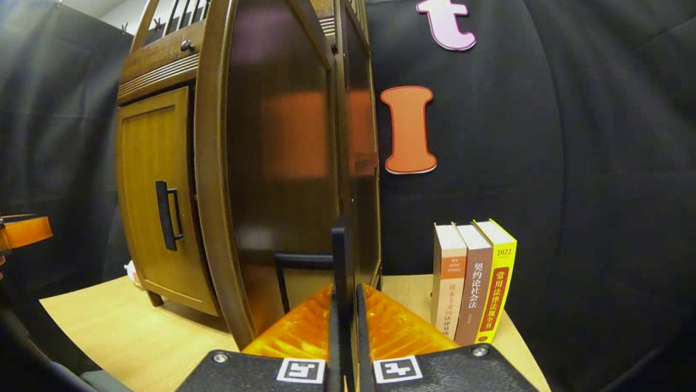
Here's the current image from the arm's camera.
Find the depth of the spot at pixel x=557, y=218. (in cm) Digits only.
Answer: 74.6
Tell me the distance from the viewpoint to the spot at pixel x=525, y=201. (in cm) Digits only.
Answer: 77.8
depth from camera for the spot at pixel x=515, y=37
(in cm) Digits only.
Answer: 68.9
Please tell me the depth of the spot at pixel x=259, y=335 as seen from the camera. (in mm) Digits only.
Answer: 94
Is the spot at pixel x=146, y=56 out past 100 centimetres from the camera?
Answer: No
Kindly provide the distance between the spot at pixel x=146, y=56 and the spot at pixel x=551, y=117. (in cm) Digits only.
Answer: 123.8
